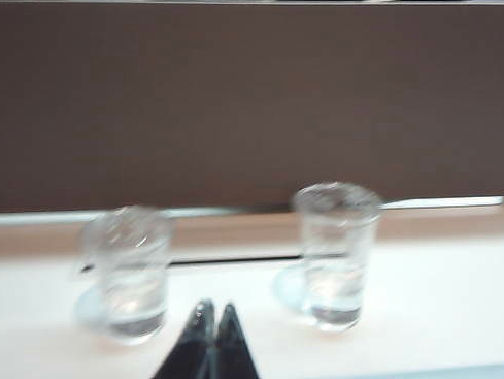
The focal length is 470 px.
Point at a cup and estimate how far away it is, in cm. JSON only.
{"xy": [340, 213], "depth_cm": 48.6}
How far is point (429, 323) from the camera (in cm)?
53.8
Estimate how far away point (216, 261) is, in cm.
64.9
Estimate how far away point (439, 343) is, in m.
0.51
